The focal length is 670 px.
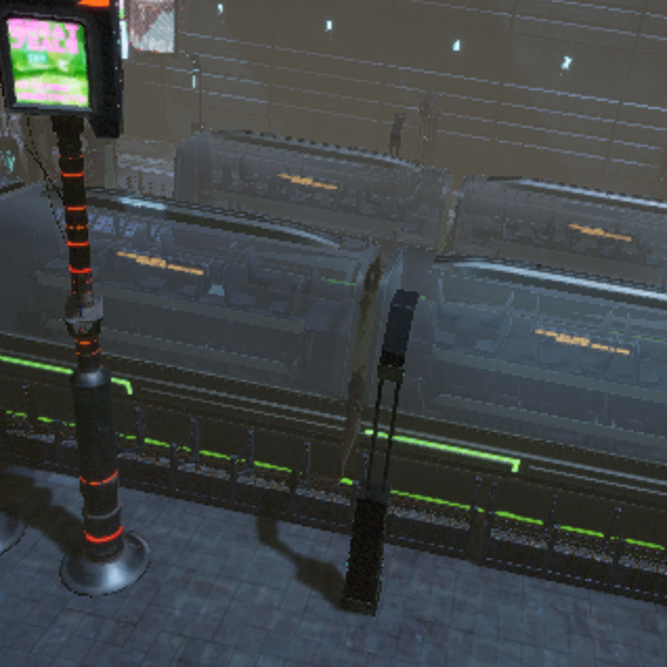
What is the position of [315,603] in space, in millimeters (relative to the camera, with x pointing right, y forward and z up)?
(-206, 12087, -4635)

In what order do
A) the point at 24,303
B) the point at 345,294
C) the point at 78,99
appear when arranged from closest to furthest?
the point at 78,99 < the point at 24,303 < the point at 345,294

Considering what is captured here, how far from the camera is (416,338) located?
14259mm

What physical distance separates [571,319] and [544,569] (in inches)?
328

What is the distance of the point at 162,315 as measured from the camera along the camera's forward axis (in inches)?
679

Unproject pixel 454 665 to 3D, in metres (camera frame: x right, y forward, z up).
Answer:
(2.04, 11.07, -5.38)

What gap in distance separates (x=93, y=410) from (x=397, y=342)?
4779 mm

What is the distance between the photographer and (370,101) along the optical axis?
113ft

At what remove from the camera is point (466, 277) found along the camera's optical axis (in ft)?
70.3

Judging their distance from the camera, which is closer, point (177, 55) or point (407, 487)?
point (407, 487)

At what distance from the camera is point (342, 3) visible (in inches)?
1286

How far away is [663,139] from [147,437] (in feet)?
92.8

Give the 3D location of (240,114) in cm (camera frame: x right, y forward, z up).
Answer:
(-482, 3699, 1205)

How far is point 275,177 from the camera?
19.4m

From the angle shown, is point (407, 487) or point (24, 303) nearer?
point (407, 487)

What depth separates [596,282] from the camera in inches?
489

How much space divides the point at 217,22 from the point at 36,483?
28.2 m

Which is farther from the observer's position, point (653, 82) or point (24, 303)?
point (653, 82)

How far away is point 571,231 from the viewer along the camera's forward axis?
17.7 m

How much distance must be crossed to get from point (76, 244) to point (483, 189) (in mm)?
28898

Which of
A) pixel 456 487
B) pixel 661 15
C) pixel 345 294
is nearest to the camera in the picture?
pixel 456 487

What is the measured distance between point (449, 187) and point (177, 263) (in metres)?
8.97

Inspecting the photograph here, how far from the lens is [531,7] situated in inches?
1192
